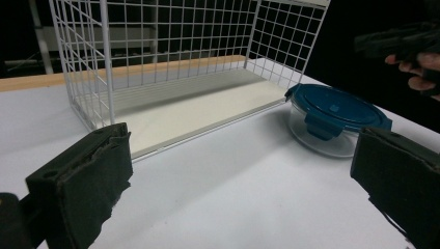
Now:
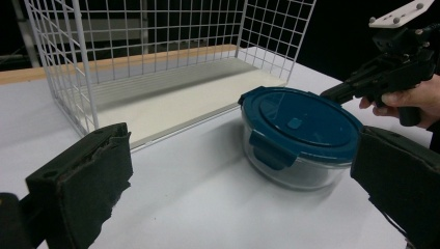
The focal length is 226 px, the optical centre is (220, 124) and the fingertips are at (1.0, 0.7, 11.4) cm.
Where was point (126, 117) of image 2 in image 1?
[138, 124]
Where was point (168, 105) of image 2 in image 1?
[179, 113]
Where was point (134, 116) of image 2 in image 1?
[146, 123]
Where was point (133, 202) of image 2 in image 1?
[144, 207]
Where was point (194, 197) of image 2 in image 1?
[204, 203]
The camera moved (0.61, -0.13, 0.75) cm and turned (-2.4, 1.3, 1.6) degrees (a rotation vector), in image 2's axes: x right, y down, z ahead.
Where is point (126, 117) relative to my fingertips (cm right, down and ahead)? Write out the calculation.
Same point in image 1: (138, 124)
Lens distortion: small
Without the rotation = (138, 124) rotated by (2.4, -1.3, -1.6) degrees = (132, 117)
Shift in x = 132 − 126 = 6 px, too small to triangulate
Depth by eye ≈ 29.5 cm
Right of the camera = (x − centre x) × depth / focal length = (126 − 220) × 29.5 / 226 = -12.3 cm
Down from the camera = (y − centre y) × depth / focal length = (117 − 124) × 29.5 / 226 = -0.9 cm
Offset = (right, down, depth) − fingertips = (-12.3, -0.9, 29.5) − (1.0, 0.7, 11.4) = (-13.3, -1.6, 18.1) cm
Between the fingers? no
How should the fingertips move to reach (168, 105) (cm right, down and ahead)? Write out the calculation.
Same point in image 1: (179, 113)
Lens distortion: small
Without the rotation = (179, 113) rotated by (2.4, -1.3, -1.6) degrees = (173, 105)
Shift in x = 173 − 168 = 5 px, too small to triangulate
Depth by eye ≈ 33.8 cm
Right of the camera = (x − centre x) × depth / focal length = (168 − 220) × 33.8 / 226 = -7.8 cm
Down from the camera = (y − centre y) × depth / focal length = (105 − 124) × 33.8 / 226 = -2.8 cm
Offset = (right, down, depth) − fingertips = (-7.8, -2.8, 33.8) − (1.0, 0.7, 11.4) = (-8.8, -3.5, 22.4) cm
Between the fingers? no
